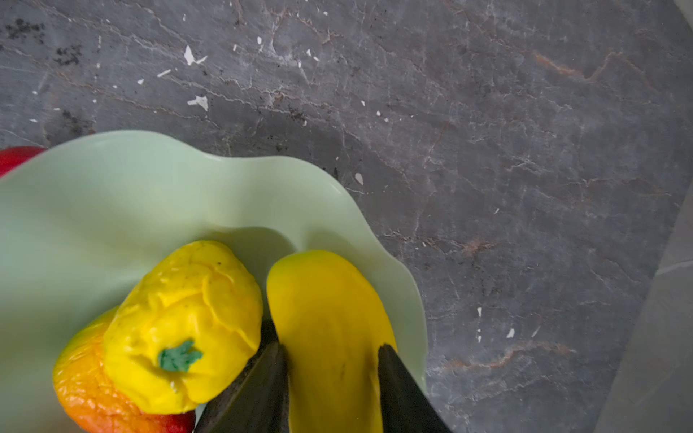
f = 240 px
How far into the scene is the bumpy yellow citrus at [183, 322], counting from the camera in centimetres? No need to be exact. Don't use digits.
nine centimetres
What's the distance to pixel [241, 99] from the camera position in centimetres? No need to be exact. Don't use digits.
fifteen centimetres
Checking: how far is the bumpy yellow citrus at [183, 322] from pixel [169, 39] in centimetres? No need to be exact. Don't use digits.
fourteen centimetres
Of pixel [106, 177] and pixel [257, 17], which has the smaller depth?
pixel [106, 177]
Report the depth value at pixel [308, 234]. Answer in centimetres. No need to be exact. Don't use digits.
twelve centimetres
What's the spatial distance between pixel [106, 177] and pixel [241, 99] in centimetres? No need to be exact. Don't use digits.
eight centimetres
